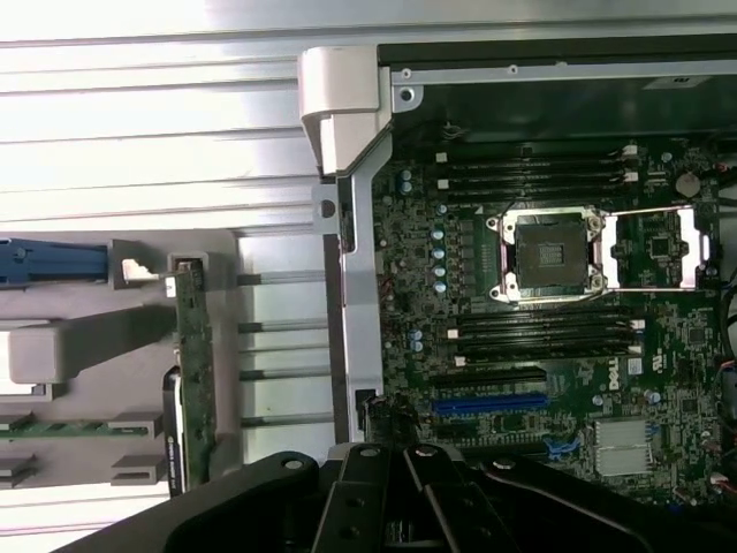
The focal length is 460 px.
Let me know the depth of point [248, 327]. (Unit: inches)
14.9 in
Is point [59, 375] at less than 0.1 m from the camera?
no
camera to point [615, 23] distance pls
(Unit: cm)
37.0 cm
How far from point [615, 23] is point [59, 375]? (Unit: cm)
46.9 cm
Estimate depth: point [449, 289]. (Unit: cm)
36.0 cm
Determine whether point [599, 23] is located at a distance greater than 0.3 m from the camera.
yes
